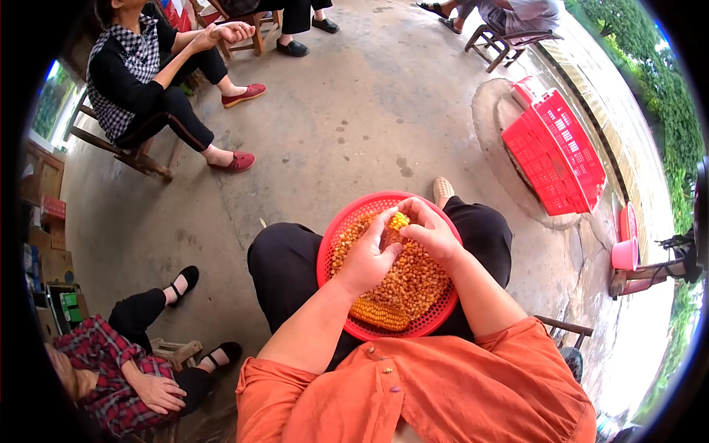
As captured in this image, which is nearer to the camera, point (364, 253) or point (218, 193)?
point (364, 253)

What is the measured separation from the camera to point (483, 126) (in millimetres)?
1062

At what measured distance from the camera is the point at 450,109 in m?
1.067

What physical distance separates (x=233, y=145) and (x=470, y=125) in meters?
1.186

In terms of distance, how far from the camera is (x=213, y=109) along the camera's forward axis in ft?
2.909

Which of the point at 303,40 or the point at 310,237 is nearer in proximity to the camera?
the point at 310,237

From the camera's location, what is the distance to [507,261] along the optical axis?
40.5cm

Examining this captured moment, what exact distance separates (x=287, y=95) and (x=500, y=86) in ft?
4.507

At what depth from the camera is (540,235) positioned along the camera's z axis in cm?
100.6

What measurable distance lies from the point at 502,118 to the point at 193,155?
1666mm

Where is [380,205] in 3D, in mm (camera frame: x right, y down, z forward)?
(27, -19, 475)

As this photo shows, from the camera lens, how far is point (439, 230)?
0.366m

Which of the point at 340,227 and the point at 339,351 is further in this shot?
the point at 340,227

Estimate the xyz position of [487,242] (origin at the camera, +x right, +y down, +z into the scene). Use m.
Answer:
(0.237, 0.053, 0.401)

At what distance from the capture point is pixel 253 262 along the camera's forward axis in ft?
1.264

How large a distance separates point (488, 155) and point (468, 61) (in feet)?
2.658

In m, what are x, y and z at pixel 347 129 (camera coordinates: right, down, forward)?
(-0.089, -0.380, 0.955)

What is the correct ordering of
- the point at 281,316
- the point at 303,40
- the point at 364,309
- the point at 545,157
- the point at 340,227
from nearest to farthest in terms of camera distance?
the point at 281,316, the point at 364,309, the point at 340,227, the point at 545,157, the point at 303,40

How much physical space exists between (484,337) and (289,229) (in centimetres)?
42.5

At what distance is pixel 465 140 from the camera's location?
1.018m

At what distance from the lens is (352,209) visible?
446 millimetres

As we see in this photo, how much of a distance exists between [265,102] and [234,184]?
1.446 feet

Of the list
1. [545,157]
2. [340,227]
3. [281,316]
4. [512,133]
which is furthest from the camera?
[512,133]
